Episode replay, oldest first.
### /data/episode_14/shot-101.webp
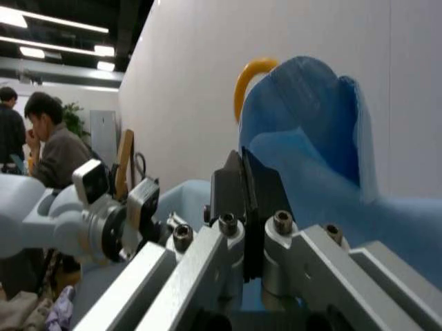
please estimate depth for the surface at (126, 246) 32.4 centimetres
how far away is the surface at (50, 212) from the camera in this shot 37.5 centimetres
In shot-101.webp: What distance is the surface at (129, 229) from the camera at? 32.1 centimetres
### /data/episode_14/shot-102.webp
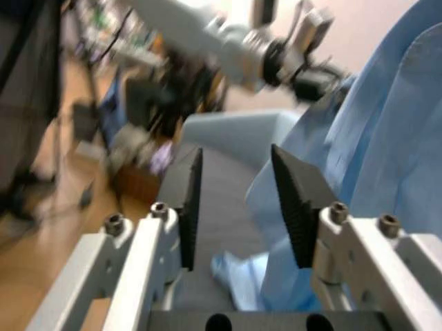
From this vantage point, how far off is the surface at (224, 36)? 45.0 centimetres
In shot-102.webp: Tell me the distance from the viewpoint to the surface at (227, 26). 44.7 centimetres
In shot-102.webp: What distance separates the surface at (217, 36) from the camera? 45.7 centimetres
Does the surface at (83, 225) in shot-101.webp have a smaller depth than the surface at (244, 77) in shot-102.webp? yes
